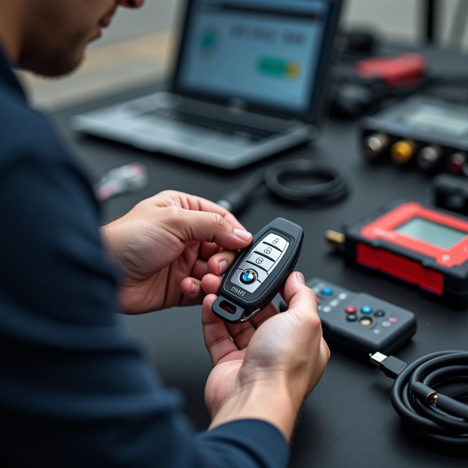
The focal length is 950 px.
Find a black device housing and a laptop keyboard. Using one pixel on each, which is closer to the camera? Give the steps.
Black device housing: at (353, 329), depth ≈ 84.0 cm
Laptop keyboard: at (215, 124), depth ≈ 131.5 cm
Compare the depths: 84.0 < 131.5
Answer: black device housing
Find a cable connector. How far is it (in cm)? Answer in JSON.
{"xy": [388, 364], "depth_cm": 80.7}
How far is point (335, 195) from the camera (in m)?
1.118
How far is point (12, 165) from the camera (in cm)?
57.7
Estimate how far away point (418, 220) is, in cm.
97.8
